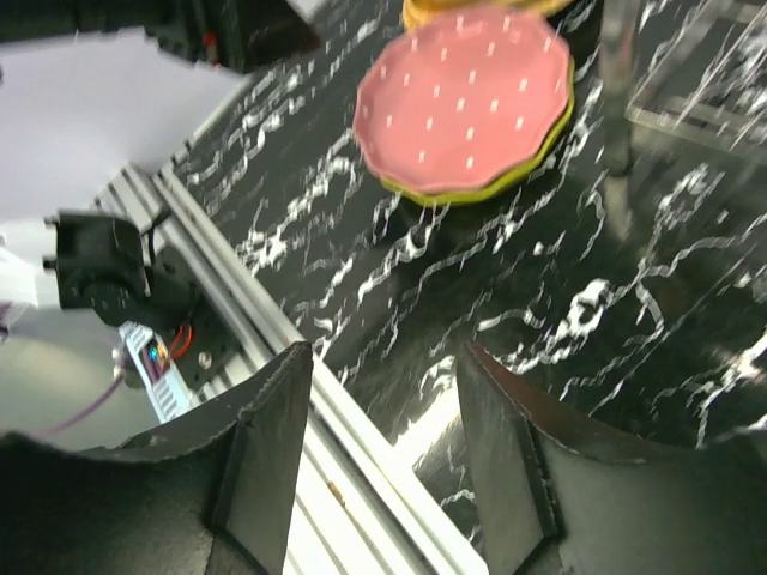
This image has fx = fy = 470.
In the robot's view, is the pink dotted plate located at (461, 98) narrower than 78 mm? (yes/no) No
in this photo, which way does the pink dotted plate located at (461, 98) have to slide to end up at the dish rack located at (675, 126): right or left? Right
